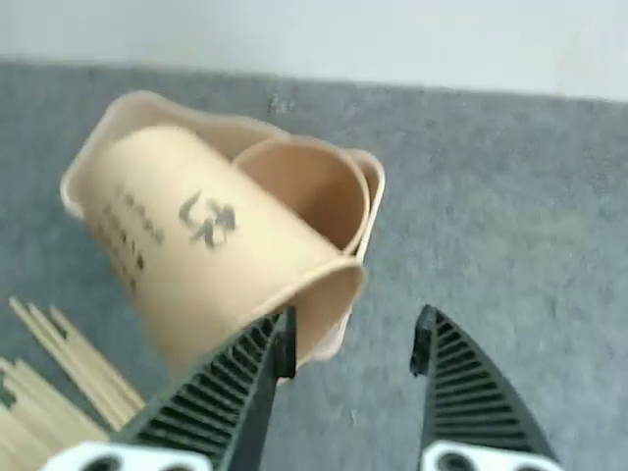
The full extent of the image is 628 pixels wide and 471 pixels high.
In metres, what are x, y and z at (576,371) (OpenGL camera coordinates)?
(0.188, -0.101, -0.332)

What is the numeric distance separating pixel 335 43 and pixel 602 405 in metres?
0.38

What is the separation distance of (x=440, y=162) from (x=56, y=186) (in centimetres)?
34.8

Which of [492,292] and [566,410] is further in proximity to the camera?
[492,292]

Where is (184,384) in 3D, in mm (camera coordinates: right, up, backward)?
(-29, -31, -92)

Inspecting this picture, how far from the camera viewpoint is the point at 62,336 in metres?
0.33

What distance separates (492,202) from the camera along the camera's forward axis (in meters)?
0.40

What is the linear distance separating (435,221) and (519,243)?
0.239ft

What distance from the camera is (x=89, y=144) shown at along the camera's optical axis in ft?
0.73

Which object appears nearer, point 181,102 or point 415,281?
point 415,281

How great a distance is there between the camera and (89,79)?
450 millimetres

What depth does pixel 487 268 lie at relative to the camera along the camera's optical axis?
1.210 ft

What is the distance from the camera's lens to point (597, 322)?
35.0 cm

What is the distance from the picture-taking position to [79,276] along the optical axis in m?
0.36

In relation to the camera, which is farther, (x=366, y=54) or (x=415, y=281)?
(x=366, y=54)

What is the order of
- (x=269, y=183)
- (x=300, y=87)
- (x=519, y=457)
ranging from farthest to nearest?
(x=300, y=87) > (x=269, y=183) > (x=519, y=457)

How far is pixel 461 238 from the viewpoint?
380mm

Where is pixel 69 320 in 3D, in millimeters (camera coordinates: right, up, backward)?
(-197, -65, -340)

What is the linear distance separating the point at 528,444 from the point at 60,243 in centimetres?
38.9

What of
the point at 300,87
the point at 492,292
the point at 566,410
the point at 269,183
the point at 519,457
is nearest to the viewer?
the point at 519,457

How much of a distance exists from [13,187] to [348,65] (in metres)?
0.33

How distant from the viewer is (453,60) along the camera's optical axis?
429 mm

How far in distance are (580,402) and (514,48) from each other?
0.31m
